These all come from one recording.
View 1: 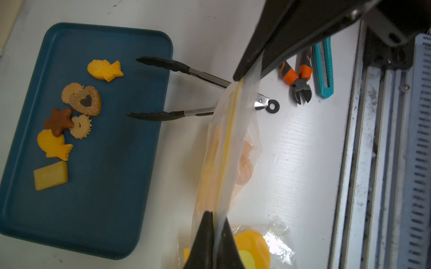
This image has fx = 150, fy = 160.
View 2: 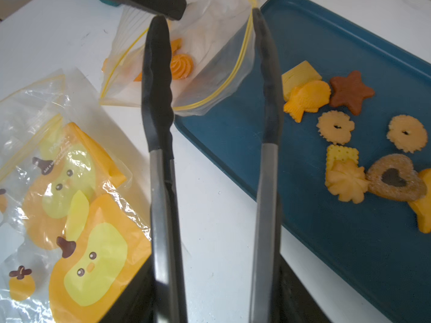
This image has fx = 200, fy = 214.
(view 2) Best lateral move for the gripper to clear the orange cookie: left.
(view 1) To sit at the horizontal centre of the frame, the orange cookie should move right.
